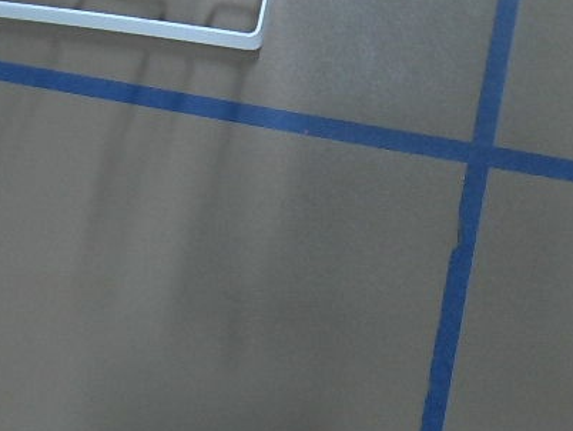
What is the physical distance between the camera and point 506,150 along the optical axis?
31.2 centimetres

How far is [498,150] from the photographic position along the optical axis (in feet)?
1.02

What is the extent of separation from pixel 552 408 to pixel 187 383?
0.535ft

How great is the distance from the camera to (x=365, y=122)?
1.040 feet

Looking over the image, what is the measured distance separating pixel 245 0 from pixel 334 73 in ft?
0.18

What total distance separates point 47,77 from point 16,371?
143 millimetres

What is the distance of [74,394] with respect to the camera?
0.978 ft

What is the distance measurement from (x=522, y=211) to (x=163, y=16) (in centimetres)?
19.5

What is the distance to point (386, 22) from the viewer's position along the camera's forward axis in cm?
32.6

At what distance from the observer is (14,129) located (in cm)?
32.3

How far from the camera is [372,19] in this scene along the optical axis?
0.33 metres

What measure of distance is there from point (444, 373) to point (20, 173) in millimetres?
221

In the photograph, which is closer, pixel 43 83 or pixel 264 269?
pixel 264 269

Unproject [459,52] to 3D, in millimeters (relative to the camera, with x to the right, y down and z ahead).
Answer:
(82, -77, 322)

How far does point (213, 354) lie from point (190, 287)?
33 mm

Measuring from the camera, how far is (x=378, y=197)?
1.017 feet

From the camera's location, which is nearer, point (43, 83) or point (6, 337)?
point (6, 337)

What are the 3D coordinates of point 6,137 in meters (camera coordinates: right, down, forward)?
(-0.137, -0.038, 0.322)

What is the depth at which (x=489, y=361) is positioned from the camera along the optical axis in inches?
11.58

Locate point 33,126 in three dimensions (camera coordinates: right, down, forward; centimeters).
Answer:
(-12.4, -4.4, 32.3)
